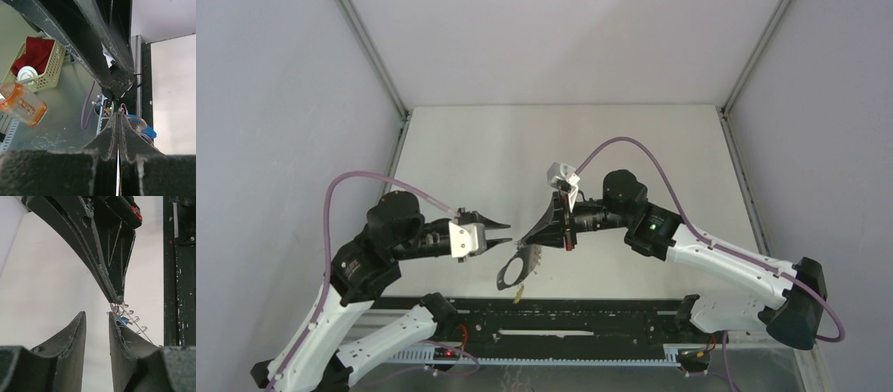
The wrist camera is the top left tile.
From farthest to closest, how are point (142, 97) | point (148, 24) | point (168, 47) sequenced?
point (148, 24) > point (168, 47) > point (142, 97)

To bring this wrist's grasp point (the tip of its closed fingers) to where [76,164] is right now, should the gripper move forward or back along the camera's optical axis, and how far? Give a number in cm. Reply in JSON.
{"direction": "back", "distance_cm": 11.6}

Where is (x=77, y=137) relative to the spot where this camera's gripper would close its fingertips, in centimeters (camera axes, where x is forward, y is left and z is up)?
(39.1, 7.7, -10.2)

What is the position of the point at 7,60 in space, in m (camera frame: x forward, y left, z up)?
(1.169, 0.555, 0.236)

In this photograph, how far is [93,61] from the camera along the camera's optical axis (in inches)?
5.60

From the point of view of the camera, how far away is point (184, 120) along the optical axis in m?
0.43

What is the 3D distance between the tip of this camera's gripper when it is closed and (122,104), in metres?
0.34

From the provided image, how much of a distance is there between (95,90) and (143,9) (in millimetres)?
330

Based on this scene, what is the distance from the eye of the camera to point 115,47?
0.401 feet

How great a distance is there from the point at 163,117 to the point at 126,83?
14.6 centimetres

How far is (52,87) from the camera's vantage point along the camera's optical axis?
728 mm

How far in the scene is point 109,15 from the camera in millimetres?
130

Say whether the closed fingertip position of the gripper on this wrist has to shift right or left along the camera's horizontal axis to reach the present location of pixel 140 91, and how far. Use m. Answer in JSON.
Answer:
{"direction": "right", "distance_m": 0.116}

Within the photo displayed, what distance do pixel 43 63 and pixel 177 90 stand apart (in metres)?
0.56

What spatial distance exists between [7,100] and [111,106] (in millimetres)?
303

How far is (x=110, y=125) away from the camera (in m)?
0.11

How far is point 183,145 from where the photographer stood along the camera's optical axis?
39.8 cm

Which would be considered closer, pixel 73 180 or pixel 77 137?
pixel 73 180

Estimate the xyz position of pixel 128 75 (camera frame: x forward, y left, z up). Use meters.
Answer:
(0.424, -0.076, 0.056)

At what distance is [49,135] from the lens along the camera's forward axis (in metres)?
0.59

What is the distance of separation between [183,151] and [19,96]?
1.596 ft

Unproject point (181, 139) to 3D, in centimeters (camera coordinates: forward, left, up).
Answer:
(40.8, -20.4, -10.1)

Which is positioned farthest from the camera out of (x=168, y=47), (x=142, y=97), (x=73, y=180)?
(x=168, y=47)

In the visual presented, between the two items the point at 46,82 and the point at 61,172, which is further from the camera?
the point at 46,82

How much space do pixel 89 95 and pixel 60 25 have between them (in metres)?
0.48

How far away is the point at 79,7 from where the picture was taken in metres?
0.12
